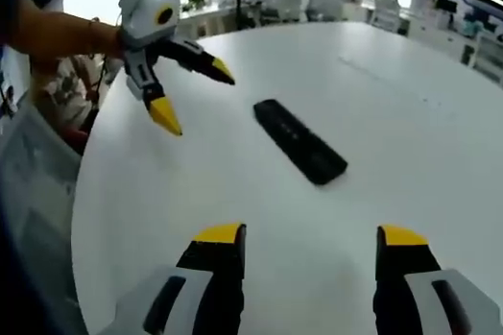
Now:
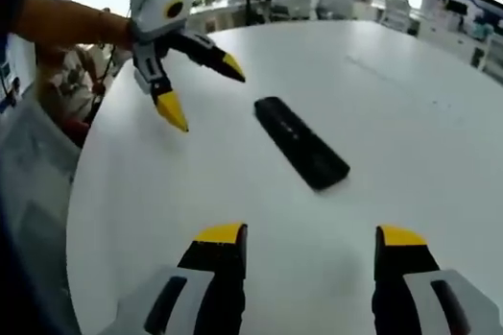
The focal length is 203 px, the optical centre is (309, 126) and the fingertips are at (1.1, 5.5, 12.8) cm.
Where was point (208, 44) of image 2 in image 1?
[197, 50]
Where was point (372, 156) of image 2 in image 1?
[368, 153]
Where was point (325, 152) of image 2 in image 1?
[323, 150]
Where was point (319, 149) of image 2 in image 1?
[318, 147]
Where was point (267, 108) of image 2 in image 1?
[266, 111]
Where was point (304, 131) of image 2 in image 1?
[303, 131]
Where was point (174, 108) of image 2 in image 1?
[167, 113]
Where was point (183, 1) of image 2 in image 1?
[173, 8]
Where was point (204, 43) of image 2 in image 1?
[194, 49]
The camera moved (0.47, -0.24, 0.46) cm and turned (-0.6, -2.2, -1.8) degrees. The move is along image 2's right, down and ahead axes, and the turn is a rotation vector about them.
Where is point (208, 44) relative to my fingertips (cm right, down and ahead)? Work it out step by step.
In image 1: (197, 50)
Lens distortion: too large to triangulate
Depth ≈ 23.4 cm
Right of the camera ≈ -13.5 cm
Down from the camera ≈ -11.0 cm
Offset = (right, down, depth) - fingertips = (-13.5, -11.0, 23.4) - (1.1, 5.5, 12.8) = (-14.6, -16.5, 10.6) cm
Would closing now pinch that exact spot? no
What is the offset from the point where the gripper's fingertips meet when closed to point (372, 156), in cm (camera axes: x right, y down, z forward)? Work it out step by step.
In image 1: (368, 153)
Lens distortion: small
Corrected for the turn = (368, 153) rotated by (0.6, 2.2, 1.8) degrees = (376, 153)
Parallax in x = 376 - 372 = 4 px, too small to triangulate
Depth ≈ 21.6 cm
Right of the camera ≈ 7.1 cm
Down from the camera ≈ 3.4 cm
Offset = (right, down, depth) - fingertips = (7.1, 3.4, 21.6) - (1.1, 5.5, 12.8) = (6.0, -2.1, 8.8) cm
Would closing now pinch that exact spot? no
